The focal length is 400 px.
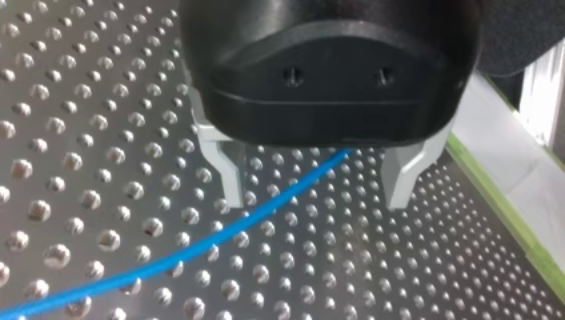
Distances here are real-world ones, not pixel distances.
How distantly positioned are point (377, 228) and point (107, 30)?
0.700 feet

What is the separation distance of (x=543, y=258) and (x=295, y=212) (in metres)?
0.32

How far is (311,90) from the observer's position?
8.1cm

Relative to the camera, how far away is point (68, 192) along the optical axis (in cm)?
16.8

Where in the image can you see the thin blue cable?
(200, 243)

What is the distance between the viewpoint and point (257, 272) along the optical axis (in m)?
0.20

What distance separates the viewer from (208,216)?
0.20m

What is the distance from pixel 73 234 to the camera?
0.16 metres

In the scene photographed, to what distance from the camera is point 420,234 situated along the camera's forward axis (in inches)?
12.11

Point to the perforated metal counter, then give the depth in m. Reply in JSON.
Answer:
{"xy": [80, 134], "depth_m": 0.187}

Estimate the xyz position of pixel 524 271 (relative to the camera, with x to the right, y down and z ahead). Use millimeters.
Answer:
(218, 91, 373)

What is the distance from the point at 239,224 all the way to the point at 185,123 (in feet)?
0.23

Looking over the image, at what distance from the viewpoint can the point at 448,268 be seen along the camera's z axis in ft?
0.99

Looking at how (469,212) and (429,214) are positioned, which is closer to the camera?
(429,214)

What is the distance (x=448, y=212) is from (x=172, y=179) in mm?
250

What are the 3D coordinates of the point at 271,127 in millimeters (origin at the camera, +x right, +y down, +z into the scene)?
(-4, -10, 89)

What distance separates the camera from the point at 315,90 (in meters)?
0.08

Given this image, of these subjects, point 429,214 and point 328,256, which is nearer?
point 328,256

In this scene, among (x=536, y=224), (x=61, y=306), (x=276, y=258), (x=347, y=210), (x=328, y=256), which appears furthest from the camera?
(x=536, y=224)
